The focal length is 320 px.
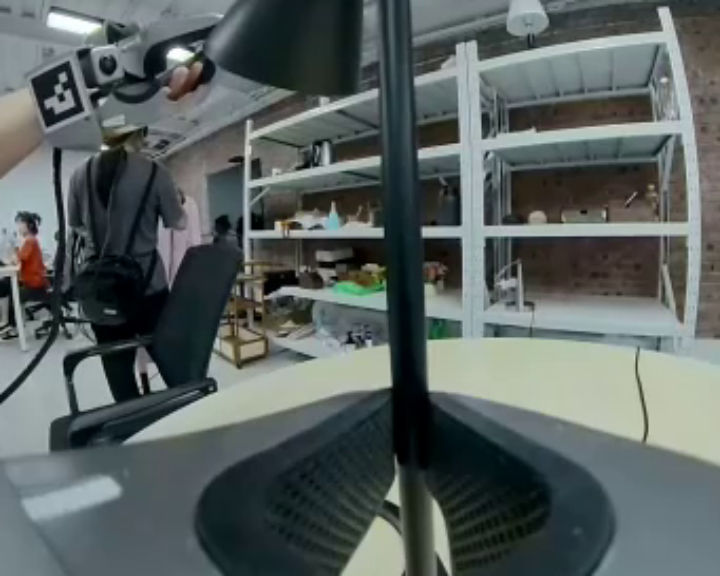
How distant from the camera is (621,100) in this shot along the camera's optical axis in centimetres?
125.4

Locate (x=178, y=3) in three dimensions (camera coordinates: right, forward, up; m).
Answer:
(-1.561, 1.820, 2.162)

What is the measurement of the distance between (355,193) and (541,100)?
63.25 inches

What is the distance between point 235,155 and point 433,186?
2.951 metres

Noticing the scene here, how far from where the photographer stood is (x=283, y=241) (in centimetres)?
327.3

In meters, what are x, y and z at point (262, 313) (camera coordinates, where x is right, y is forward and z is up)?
(-0.808, 2.671, -0.218)

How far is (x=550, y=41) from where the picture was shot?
4.747ft

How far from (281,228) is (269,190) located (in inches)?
25.81

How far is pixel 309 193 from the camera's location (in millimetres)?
2975

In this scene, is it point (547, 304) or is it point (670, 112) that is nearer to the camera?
point (670, 112)

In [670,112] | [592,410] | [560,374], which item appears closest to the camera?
[592,410]

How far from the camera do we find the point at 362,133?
2428 mm

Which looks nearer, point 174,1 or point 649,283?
point 649,283

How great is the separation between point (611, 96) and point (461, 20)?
1.171m

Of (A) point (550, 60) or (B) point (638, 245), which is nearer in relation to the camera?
(A) point (550, 60)

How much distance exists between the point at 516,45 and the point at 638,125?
127.7 cm

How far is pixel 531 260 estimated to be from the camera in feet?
5.941

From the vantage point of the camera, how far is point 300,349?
2376 mm

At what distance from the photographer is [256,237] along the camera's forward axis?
2.564 metres

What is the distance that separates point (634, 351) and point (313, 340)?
215.1cm

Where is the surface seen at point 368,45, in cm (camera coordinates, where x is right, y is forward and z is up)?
(0.7, 229.3, 208.9)

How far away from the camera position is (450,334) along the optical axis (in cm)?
206.8

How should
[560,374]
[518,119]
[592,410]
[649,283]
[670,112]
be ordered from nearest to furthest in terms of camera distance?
[592,410]
[560,374]
[670,112]
[649,283]
[518,119]
